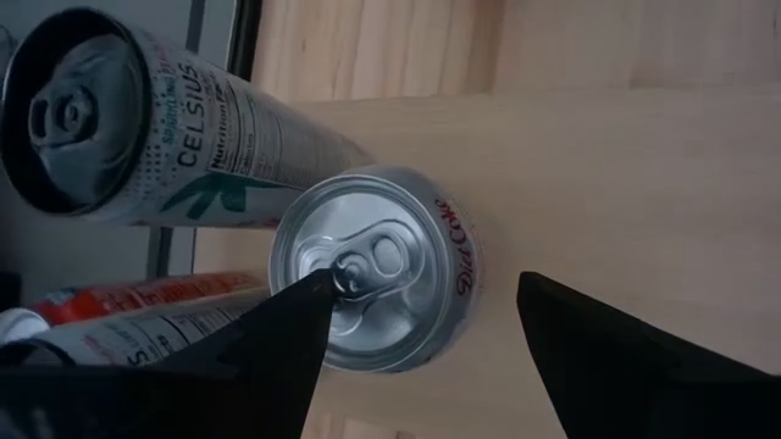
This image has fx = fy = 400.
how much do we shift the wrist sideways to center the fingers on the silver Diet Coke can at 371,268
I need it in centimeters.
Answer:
left 1.6 cm
